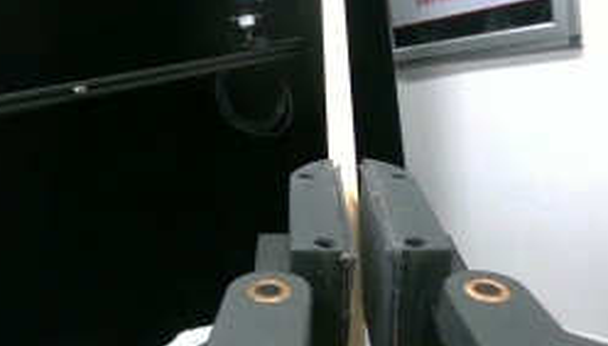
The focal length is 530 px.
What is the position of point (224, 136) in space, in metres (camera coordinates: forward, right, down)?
(1.459, -0.218, -0.101)

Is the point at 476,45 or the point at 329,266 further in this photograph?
the point at 476,45

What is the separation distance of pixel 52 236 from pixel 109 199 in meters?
0.149

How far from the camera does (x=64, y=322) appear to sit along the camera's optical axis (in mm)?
1227

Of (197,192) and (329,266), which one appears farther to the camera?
(197,192)

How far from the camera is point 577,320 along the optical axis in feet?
5.025

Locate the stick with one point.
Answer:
(334, 35)

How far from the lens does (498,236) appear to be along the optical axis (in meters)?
1.634

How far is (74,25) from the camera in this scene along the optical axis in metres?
1.183

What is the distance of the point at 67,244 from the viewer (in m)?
1.216

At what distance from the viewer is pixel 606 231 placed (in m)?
1.390

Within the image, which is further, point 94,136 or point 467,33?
point 467,33

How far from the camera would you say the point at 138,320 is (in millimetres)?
1336

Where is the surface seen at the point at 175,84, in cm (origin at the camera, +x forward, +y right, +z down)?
(135.1, -32.7, -22.4)

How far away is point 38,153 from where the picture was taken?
1.156m

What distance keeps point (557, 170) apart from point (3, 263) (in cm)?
137.3

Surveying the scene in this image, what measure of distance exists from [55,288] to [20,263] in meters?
0.096

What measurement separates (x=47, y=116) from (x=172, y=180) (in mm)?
338
